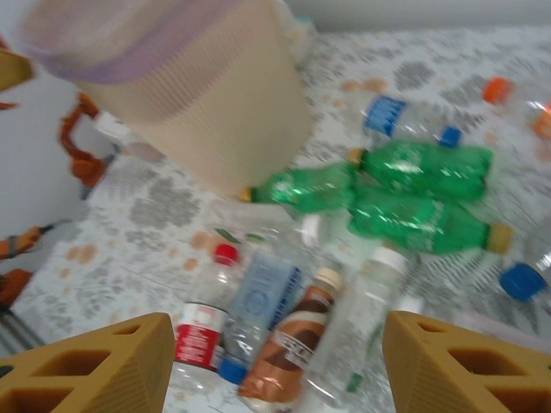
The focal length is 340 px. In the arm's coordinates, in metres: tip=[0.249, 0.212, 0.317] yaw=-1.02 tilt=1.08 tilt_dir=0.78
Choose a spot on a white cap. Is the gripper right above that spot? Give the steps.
White cap: pixel (385, 255)
Where the gripper would land: (399, 394)
Error right in the image ~ 0.014 m (measured in the arm's xy plane; from this camera angle, the point appears left of the landing spot)
Error up in the image ~ 0.123 m
Image right, in the arm's axes = (cos(yaw), sin(yaw)) = (cos(-1.02), sin(-1.02)) = (0.523, -0.852)
Image up, in the arm's axes = (-sin(yaw), cos(yaw)) = (0.852, 0.523)
Move = error right * image right + error up * image up = 0.014 * (0.523, -0.852) + 0.123 * (0.852, 0.523) = (0.112, 0.052) m
Goal = tip + move = (0.249, 0.212) + (0.112, 0.052) = (0.361, 0.264) m
Length of the move = sqrt(0.112**2 + 0.052**2) = 0.123 m
Lined up (within 0.02 m)? 0.123 >= 0.02, so no
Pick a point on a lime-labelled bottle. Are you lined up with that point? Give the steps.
Lime-labelled bottle: pixel (314, 189)
Where the gripper would land: (399, 394)
Error right in the image ~ -0.054 m
Error up in the image ~ 0.224 m
Image right, in the arm's axes = (cos(yaw), sin(yaw)) = (cos(-1.02), sin(-1.02)) = (0.523, -0.852)
Image up, in the arm's axes = (-sin(yaw), cos(yaw)) = (0.852, 0.523)
Move = error right * image right + error up * image up = -0.054 * (0.523, -0.852) + 0.224 * (0.852, 0.523) = (0.163, 0.163) m
Goal = tip + move = (0.249, 0.212) + (0.163, 0.163) = (0.412, 0.375) m
Length of the move = sqrt(0.163**2 + 0.163**2) = 0.231 m
Lined up (within 0.02 m)? 0.231 >= 0.02, so no
